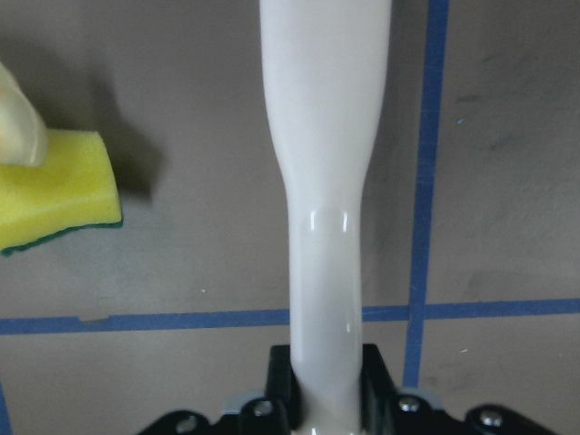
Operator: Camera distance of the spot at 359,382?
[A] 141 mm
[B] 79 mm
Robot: A
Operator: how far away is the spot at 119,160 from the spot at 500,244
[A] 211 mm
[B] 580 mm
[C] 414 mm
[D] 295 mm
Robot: A
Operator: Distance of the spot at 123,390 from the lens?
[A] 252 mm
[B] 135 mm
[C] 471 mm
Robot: A
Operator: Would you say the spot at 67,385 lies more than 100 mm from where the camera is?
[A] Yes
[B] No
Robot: A
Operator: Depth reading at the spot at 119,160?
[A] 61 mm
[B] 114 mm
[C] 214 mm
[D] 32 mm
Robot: C
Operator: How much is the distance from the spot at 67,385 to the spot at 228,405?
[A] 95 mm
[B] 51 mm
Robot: A
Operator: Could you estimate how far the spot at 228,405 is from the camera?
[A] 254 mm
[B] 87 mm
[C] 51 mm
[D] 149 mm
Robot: A
